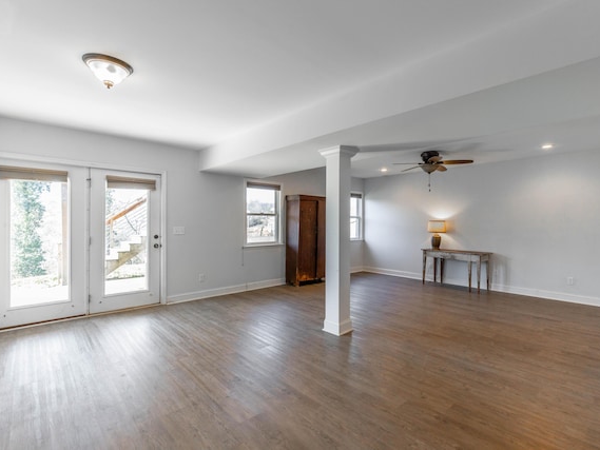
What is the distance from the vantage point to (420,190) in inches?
277

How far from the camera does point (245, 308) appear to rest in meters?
4.84

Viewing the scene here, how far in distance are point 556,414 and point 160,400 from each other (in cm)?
290

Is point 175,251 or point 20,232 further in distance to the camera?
point 175,251

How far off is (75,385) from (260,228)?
417cm

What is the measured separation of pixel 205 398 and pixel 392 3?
118 inches

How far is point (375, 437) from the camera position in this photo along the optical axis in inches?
74.8

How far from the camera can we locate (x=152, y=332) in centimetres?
383

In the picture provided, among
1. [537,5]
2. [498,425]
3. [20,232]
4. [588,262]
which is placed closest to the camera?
[537,5]

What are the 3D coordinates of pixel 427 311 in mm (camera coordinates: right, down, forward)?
(1957, 1321, 4562)

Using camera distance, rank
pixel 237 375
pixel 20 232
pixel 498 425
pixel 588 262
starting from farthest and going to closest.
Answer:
1. pixel 588 262
2. pixel 20 232
3. pixel 237 375
4. pixel 498 425

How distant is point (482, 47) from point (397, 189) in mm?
5680

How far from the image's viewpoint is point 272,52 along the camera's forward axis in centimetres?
229

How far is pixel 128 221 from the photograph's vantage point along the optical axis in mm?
4816

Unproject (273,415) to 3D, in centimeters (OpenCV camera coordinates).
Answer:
(-18, 135, 216)

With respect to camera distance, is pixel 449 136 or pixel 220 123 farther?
pixel 220 123

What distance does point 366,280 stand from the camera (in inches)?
273

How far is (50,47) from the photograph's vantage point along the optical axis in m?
2.30

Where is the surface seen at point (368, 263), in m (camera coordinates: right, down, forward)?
(1.89, 1.07, 8.24)

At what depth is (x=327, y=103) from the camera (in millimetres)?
3112

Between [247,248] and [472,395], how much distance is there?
15.0ft

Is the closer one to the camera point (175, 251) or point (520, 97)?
point (520, 97)

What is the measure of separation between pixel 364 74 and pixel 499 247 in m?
4.98
